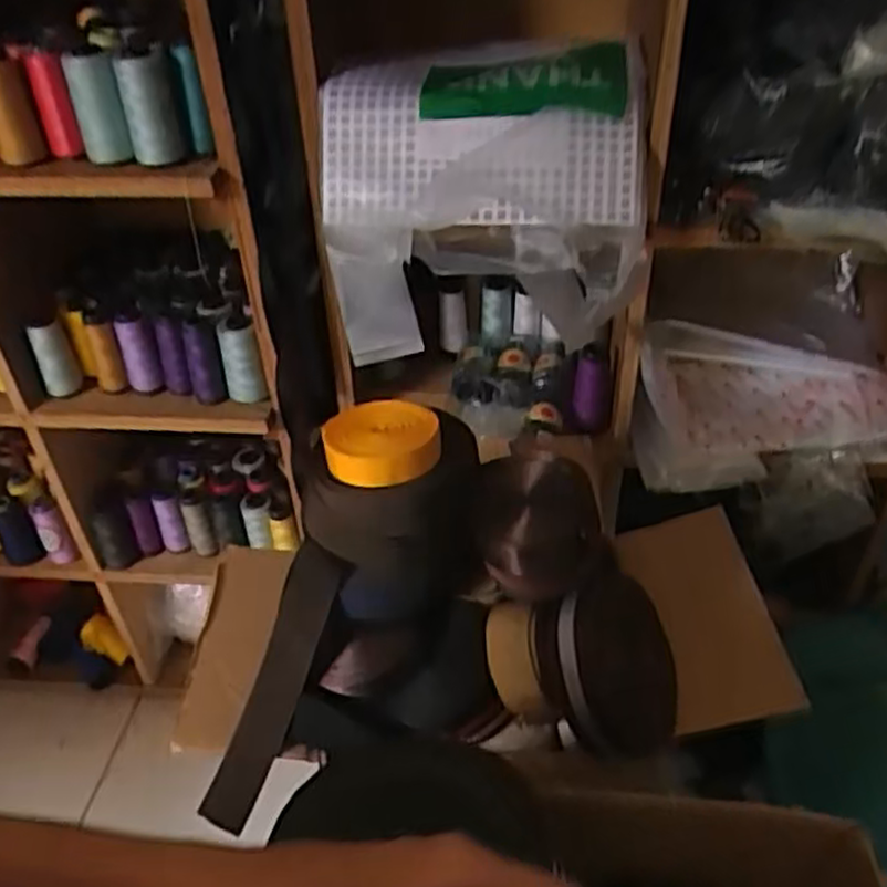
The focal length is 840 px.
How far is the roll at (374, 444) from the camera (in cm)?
64.8
